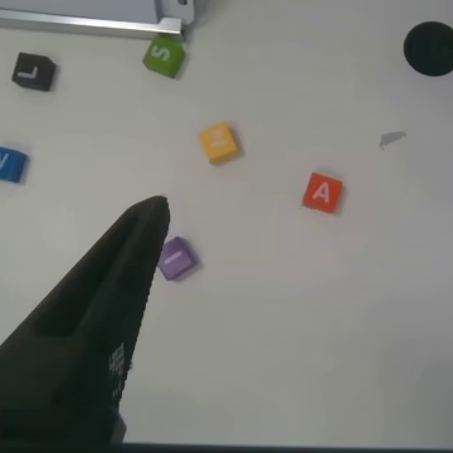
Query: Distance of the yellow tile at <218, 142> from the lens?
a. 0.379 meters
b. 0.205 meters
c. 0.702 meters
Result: a
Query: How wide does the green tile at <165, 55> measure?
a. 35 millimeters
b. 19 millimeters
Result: a
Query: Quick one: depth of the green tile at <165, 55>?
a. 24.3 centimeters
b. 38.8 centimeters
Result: b
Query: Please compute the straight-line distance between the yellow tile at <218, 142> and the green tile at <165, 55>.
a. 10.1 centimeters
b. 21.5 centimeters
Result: a
